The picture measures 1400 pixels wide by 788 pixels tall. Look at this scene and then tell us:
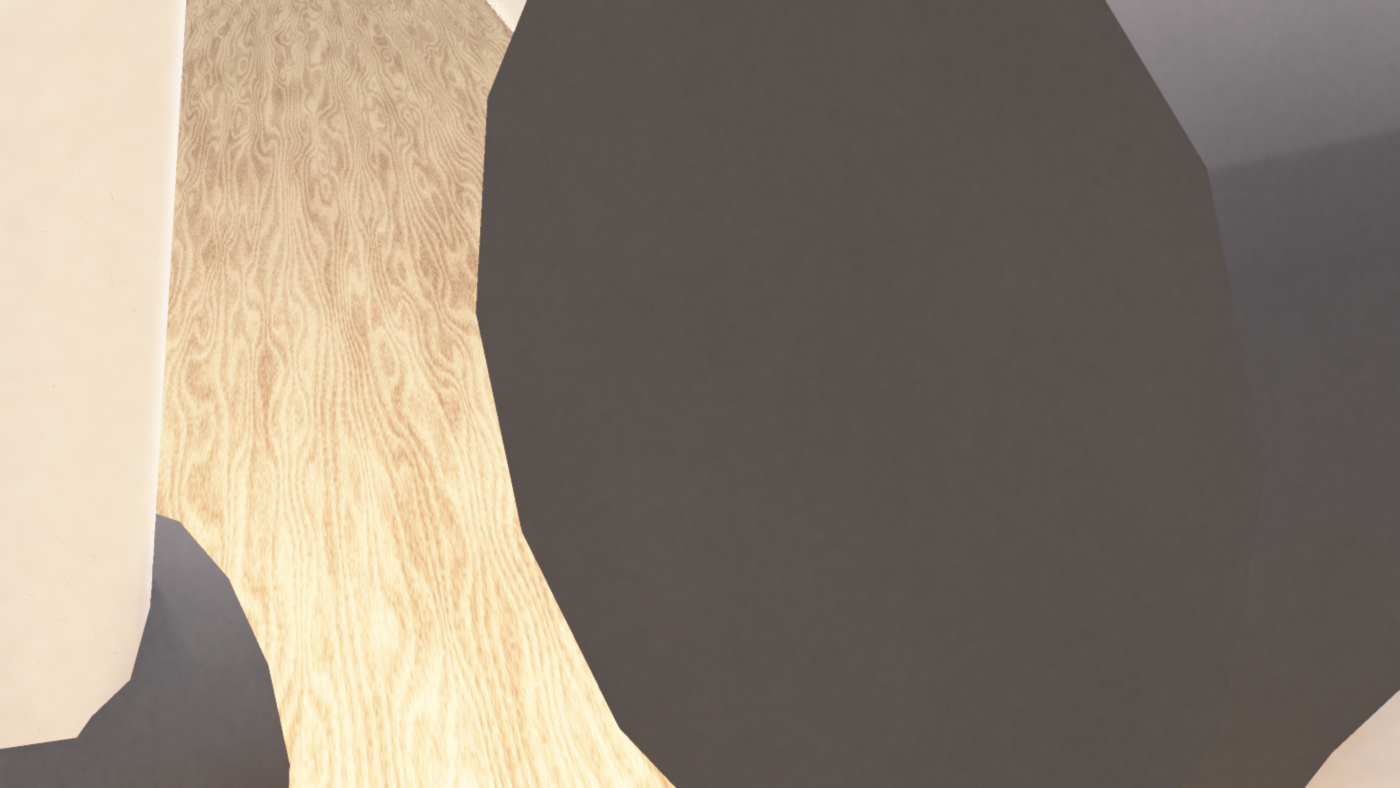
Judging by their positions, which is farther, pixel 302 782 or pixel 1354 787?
pixel 302 782

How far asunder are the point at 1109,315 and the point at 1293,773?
0.042 metres

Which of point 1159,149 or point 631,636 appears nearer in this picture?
point 1159,149

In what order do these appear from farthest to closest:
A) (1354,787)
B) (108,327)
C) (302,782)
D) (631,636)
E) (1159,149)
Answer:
(302,782) > (108,327) > (631,636) > (1354,787) > (1159,149)

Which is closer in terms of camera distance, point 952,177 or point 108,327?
point 952,177

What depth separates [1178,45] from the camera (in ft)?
0.642

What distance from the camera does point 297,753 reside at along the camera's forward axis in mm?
1007

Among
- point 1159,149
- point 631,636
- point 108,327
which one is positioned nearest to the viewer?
point 1159,149

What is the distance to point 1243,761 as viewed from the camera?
0.680ft

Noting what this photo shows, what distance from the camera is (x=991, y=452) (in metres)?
0.212

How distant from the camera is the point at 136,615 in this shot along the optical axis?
0.559m

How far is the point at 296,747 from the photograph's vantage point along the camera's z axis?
1.013 m

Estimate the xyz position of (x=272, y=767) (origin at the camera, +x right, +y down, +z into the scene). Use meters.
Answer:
(-0.086, 0.075, 0.578)

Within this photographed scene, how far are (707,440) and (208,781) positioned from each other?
353mm

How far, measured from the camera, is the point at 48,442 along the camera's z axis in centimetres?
51.9

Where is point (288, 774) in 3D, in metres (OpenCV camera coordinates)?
(-0.083, 0.077, 0.581)

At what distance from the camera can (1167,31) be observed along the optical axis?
0.643ft

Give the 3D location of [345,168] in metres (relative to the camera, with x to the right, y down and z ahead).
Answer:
(-0.287, -0.182, 2.332)

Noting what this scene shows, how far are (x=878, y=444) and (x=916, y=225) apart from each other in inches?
0.72

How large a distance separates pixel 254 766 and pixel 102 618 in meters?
0.049

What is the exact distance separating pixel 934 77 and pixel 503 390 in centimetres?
6.6

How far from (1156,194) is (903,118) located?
25 mm

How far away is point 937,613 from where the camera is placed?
220 mm
